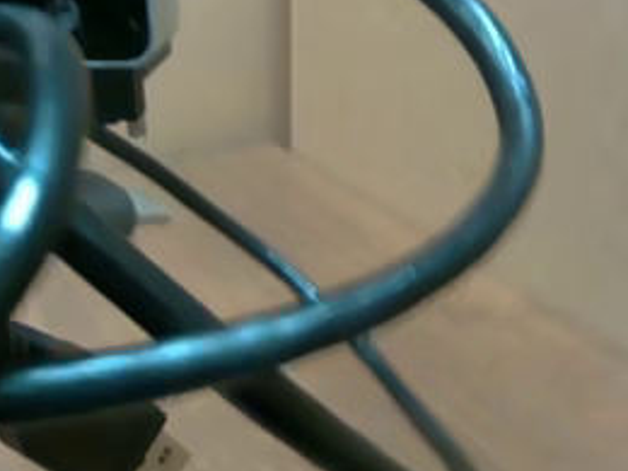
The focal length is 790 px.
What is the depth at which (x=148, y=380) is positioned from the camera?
0.075m

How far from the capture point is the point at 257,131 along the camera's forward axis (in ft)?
3.537

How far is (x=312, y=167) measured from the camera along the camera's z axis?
3.228 ft

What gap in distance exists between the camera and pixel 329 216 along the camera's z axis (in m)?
0.845

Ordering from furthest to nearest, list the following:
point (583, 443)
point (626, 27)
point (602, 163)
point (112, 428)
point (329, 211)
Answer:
1. point (329, 211)
2. point (602, 163)
3. point (626, 27)
4. point (583, 443)
5. point (112, 428)

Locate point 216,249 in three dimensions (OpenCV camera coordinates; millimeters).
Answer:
(-99, 15, 777)

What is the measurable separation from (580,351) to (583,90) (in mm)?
196

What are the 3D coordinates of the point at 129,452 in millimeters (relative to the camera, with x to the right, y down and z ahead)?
(-26, 30, 106)

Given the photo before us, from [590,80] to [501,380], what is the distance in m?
0.228

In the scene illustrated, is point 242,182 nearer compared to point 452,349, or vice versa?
point 452,349

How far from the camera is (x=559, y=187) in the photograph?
63.1 cm

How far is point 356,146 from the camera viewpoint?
89.5 cm

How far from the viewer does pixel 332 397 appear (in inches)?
21.97

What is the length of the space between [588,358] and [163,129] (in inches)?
24.57

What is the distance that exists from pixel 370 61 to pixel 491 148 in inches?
7.99

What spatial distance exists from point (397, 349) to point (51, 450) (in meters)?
0.522

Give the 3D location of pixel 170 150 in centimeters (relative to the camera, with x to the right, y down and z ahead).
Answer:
(-19.0, -11.0, 102.7)

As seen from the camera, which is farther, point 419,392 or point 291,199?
point 291,199

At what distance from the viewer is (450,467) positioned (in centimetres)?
48.7

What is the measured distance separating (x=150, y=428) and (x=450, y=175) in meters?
0.668

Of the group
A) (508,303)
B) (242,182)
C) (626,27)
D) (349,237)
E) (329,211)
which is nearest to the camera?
(626,27)

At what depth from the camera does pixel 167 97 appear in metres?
1.004
